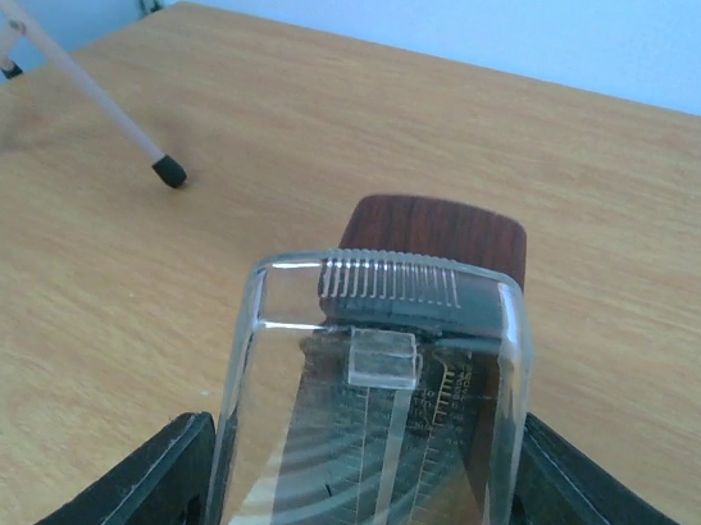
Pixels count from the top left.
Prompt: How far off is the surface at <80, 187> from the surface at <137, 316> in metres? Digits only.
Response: 0.168

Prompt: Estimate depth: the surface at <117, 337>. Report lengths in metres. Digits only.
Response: 0.324

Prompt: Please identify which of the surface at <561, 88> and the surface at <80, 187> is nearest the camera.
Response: surface at <80, 187>

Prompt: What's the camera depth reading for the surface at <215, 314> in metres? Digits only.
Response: 0.338

